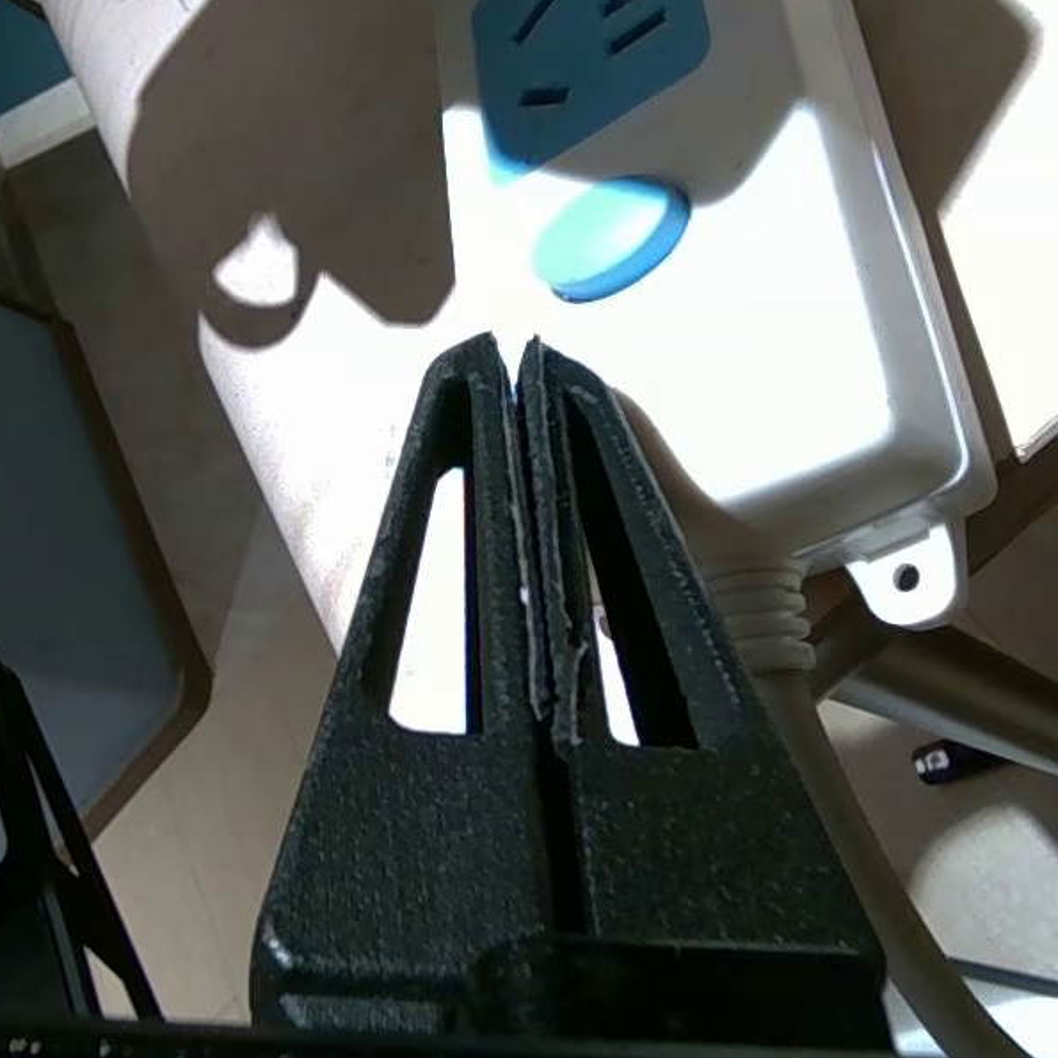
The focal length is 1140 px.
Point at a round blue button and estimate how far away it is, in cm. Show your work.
Pixel: (614, 239)
Opposite edges: (553, 292), (660, 185)
Size in the image = sqrt((660 - 553)**2 + (292 - 185)**2) = 151 px
Physical size ~ 1.7 cm
Distance from the camera = focal length * physical size / size in the image = 1140 * 1.7 / 151 = 12.8 cm
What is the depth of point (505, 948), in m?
0.068
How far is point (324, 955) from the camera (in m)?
0.068
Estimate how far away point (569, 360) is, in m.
0.123
